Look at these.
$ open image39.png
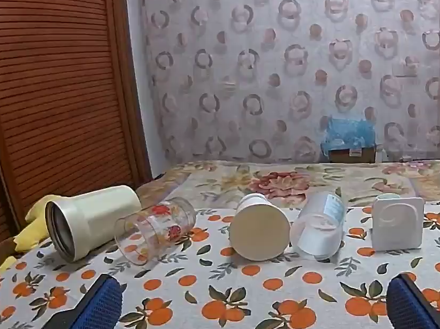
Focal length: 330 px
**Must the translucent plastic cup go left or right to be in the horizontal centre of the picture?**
Right

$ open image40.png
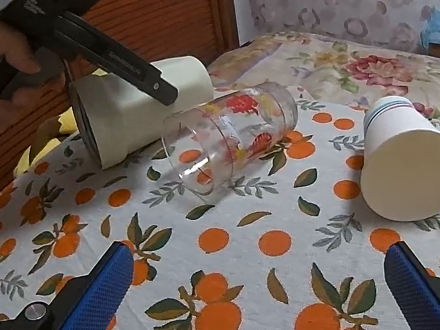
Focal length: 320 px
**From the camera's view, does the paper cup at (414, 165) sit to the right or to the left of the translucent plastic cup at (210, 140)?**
Right

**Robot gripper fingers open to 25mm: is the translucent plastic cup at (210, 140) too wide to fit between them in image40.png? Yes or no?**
Yes

